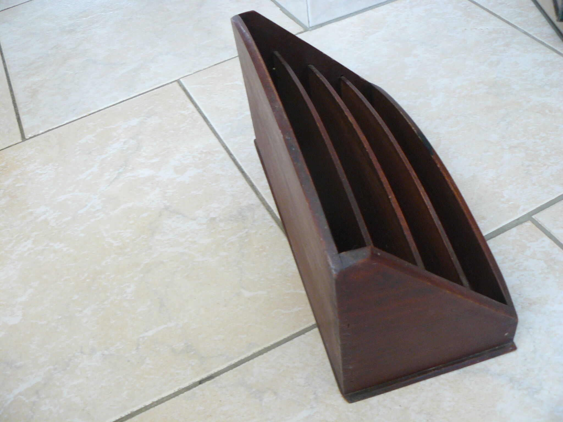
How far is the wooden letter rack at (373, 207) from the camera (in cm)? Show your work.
Edge pixels: (254, 12), (386, 392)
Actual size ≈ 34.2 cm
Apparent size = √((386 - 254)² + (392 - 12)²) = 402 px
Focal length ≈ 580 px
Depth = focal length · actual size / apparent size = 580 · 34.2 / 402 = 49.3 cm
